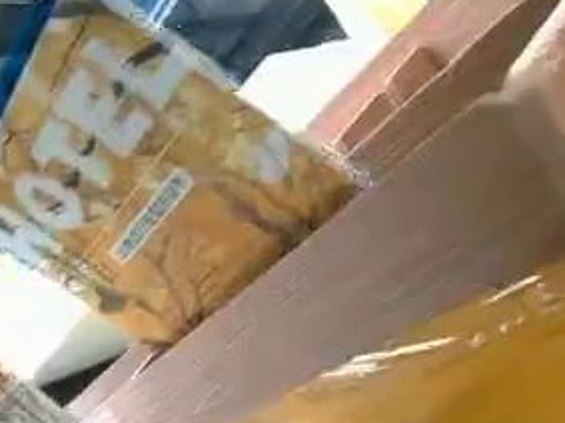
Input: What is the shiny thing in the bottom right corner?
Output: A glossy amber-yellow object.
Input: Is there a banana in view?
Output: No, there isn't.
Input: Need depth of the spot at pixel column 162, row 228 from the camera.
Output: ~4.3 inches
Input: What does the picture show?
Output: A blurry, tilted close-up of a yellow-brown printed item with large white letters, next to a pinkish-brown surface with a shiny amber object in the lower right corner.
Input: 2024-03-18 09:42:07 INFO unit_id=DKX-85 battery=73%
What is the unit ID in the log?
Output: The unit ID is DKX-85.
